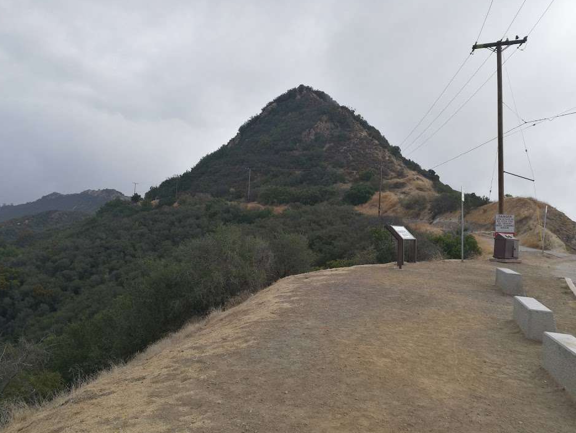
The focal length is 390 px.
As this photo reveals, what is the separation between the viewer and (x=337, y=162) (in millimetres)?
67423

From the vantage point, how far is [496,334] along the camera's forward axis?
21.4ft

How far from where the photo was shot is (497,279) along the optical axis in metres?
10.2

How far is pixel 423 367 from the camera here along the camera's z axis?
513cm

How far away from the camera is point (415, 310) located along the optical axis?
8061 mm

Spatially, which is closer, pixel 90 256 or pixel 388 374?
pixel 388 374

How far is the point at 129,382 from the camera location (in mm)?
5572

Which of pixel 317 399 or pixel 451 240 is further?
pixel 451 240

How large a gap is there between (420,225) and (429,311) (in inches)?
1122

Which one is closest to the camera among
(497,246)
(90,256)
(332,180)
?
(497,246)

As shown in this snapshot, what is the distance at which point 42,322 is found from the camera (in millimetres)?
23986

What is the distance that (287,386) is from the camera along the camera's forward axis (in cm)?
457

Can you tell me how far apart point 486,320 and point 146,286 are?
38.3 ft

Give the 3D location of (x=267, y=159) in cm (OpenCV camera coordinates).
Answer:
(-383, -1073, 7349)

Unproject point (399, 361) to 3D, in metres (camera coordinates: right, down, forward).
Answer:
(1.53, 1.98, 5.33)

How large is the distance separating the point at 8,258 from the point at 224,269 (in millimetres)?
32816

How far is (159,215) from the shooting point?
4430 centimetres

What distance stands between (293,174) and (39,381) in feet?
186

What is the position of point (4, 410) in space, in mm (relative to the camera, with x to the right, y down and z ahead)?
(-4876, 3324, 6520)

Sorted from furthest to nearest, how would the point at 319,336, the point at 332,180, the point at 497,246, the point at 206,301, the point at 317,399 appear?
1. the point at 332,180
2. the point at 497,246
3. the point at 206,301
4. the point at 319,336
5. the point at 317,399

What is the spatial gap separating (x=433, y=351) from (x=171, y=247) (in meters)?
30.9

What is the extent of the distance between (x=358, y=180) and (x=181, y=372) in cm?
5680

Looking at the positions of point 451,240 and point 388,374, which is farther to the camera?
point 451,240
